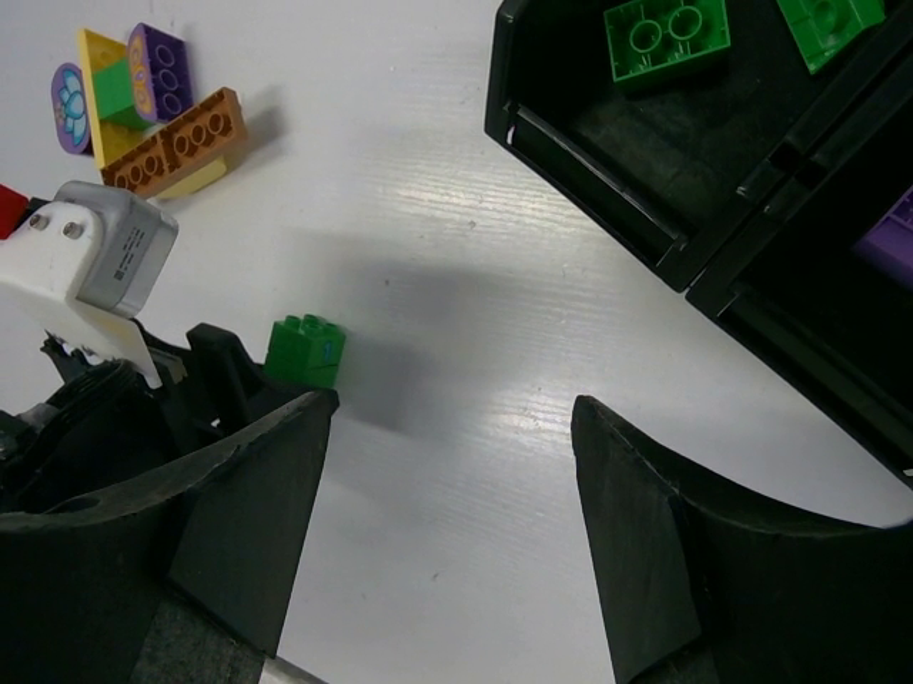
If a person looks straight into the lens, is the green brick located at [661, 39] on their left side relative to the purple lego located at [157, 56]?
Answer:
yes
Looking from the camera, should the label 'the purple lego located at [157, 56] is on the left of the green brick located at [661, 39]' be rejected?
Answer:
no
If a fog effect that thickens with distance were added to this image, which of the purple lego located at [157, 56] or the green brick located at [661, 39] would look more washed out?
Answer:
the purple lego
